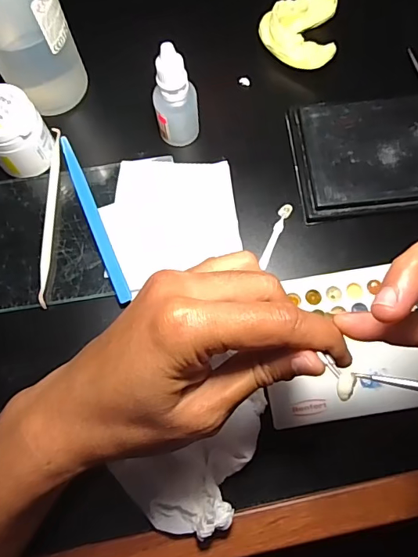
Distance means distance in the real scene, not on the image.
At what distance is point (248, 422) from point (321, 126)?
0.713 feet

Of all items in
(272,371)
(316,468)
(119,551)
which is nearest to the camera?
(272,371)

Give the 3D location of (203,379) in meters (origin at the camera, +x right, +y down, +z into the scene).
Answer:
(-0.002, 0.046, 0.203)

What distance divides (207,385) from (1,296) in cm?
18.1

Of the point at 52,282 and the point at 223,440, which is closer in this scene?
the point at 223,440

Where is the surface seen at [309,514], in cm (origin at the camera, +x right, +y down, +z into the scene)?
(6.0, 14.0, 26.4)

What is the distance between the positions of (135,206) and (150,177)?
0.025 m

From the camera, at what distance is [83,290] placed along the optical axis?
0.312 m

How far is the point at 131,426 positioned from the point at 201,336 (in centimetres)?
5.2

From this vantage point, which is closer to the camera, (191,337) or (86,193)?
(191,337)

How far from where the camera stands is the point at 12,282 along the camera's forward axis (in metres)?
0.312

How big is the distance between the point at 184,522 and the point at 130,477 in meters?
0.041

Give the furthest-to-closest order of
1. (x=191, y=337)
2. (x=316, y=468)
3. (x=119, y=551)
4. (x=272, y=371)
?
(x=316, y=468), (x=119, y=551), (x=272, y=371), (x=191, y=337)

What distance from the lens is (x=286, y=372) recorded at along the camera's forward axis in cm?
20.1

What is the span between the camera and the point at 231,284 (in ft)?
0.682

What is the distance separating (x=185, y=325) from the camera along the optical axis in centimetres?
17.9

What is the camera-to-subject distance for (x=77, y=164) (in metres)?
0.335

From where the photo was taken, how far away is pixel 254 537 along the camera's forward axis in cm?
26.2

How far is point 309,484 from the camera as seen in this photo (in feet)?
0.999

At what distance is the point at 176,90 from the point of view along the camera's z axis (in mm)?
298

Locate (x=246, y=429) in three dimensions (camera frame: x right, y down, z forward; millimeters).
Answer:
(23, 91, 269)

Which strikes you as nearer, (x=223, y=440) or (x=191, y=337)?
(x=191, y=337)

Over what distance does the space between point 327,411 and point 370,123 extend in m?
0.210
